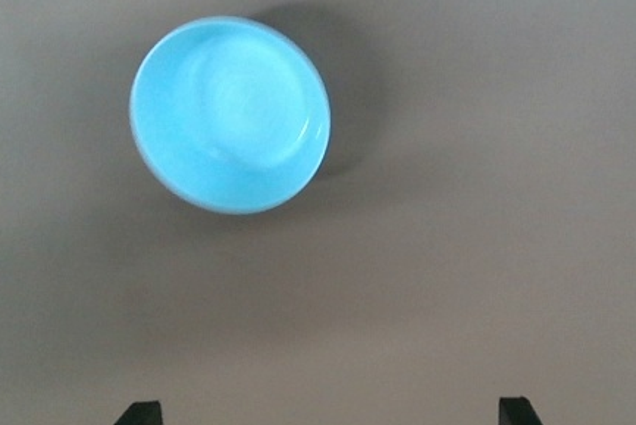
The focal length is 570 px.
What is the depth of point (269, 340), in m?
0.458
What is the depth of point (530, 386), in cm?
47.4
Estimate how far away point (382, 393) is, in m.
0.478
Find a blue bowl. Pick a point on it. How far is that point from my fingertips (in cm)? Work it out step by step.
Where the fingertips would meet: pixel (332, 409), depth ≈ 16.4 cm
Blue bowl: pixel (229, 113), depth ≈ 38.2 cm
Ahead = object depth - fingertip depth = 38.2 - 16.4 = 21.8 cm
Right of the fingertips ≈ -8.3 cm
Down from the fingertips ≈ -11.9 cm
Straight-line distance = √(ahead² + right² + down²) = √(21.8² + (-8.3)² + (-11.9)²) = 26.2 cm
